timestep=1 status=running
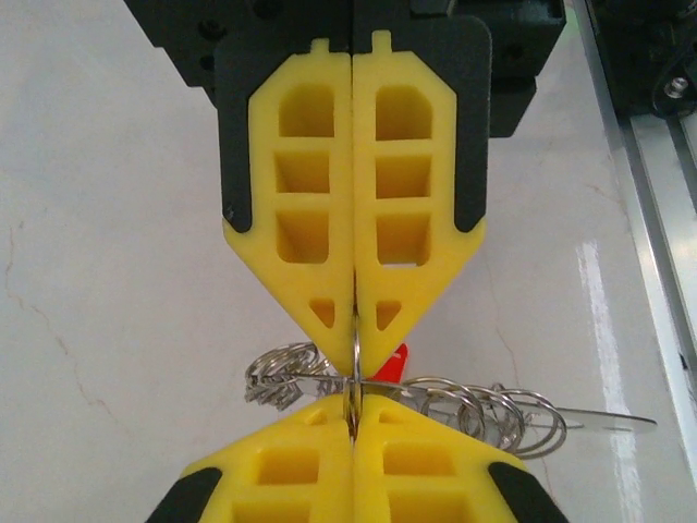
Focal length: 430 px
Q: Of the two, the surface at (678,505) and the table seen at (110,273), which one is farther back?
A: Looks like the table seen at (110,273).
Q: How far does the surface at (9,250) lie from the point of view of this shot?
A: 36.1cm, roughly.
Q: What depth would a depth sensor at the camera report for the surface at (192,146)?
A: Its depth is about 36.8cm.
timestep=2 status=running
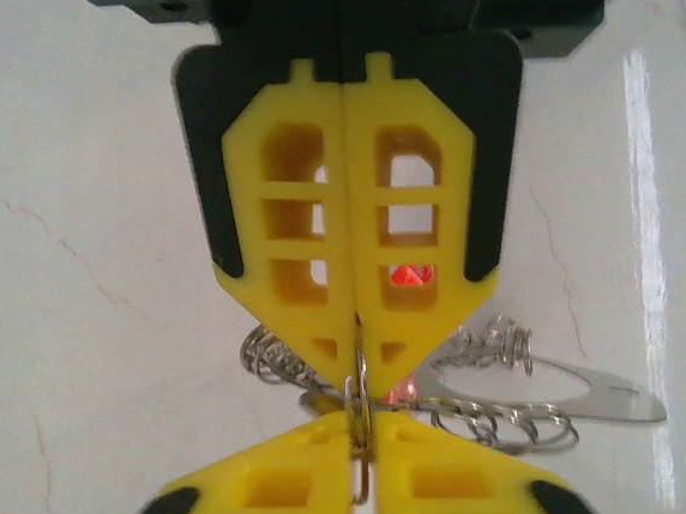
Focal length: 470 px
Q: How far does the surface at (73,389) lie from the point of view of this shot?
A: Maybe 32.3cm.
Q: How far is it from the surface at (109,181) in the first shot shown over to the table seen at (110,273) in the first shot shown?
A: It comes to 9.2cm.
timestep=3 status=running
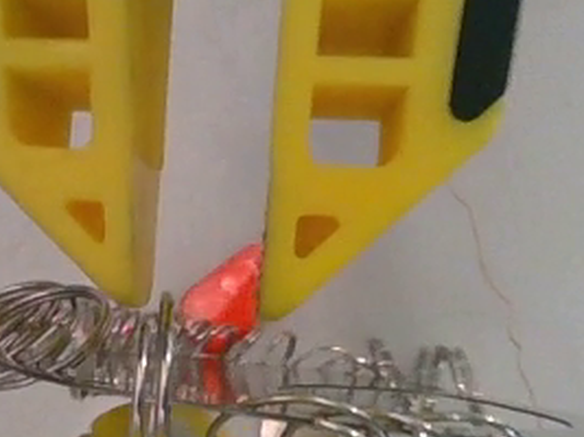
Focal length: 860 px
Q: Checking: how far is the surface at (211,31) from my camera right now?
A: I'd estimate 29.9cm.
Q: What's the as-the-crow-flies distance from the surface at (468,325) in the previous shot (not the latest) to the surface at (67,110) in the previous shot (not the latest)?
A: Around 31.0cm.
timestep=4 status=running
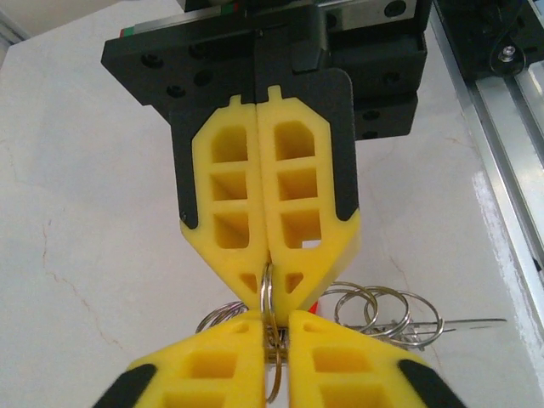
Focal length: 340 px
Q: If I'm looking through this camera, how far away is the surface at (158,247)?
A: Depth: 34.4cm.
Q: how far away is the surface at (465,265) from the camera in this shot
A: Roughly 24.8cm from the viewpoint.
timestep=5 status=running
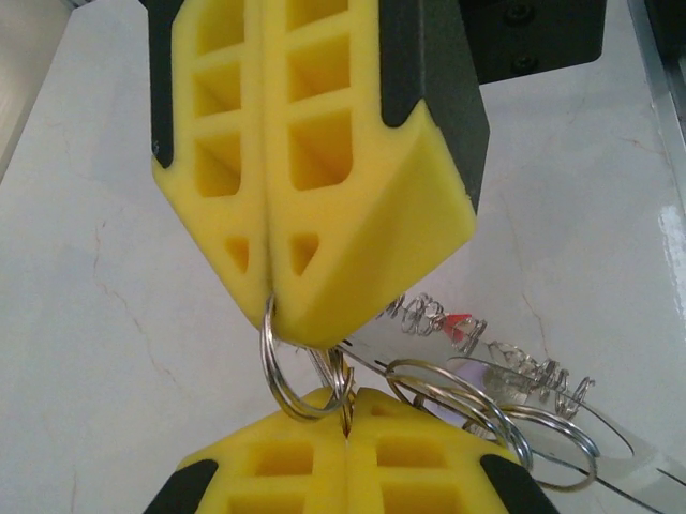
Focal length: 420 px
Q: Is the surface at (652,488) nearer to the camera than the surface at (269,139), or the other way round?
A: The surface at (269,139) is closer to the camera.
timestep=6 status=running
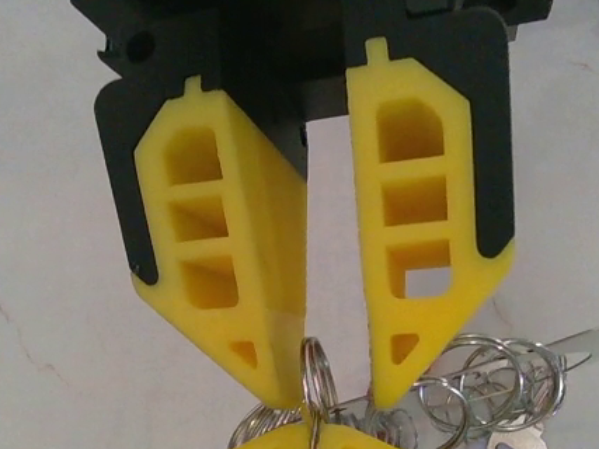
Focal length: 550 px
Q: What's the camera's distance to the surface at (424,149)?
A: It's about 10.2cm away.
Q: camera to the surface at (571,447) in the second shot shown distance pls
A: Roughly 24.4cm from the viewpoint.
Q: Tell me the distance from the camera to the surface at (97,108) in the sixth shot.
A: That's 10.6cm.
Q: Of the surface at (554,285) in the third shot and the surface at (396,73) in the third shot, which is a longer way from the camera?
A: The surface at (554,285) in the third shot is further away.
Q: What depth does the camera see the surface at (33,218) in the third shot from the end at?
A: It's about 42.4cm away.
